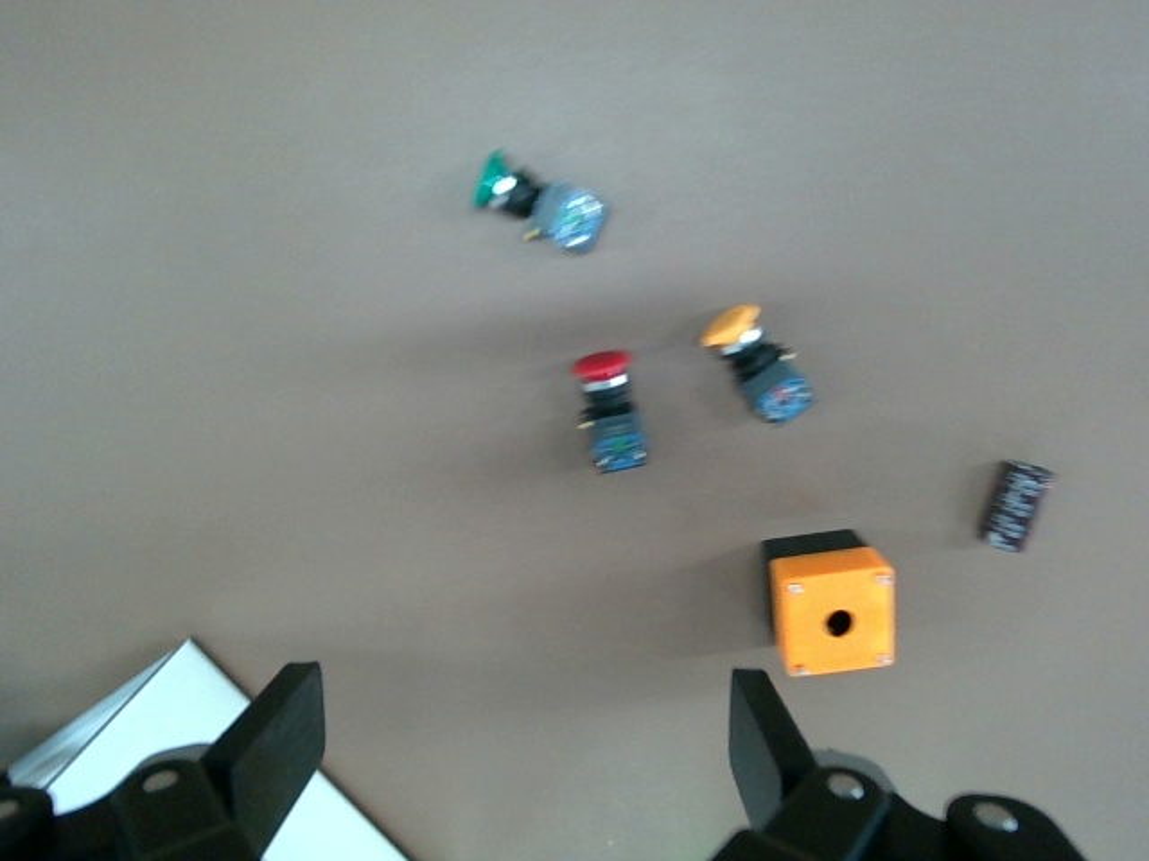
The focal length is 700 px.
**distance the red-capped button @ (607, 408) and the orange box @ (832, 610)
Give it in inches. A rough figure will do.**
8

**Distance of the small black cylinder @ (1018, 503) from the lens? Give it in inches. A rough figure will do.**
19

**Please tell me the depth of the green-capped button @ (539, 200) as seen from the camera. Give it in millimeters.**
429

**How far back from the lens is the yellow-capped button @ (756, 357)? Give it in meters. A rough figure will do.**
0.46

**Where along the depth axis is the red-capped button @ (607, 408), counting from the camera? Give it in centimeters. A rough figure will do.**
47

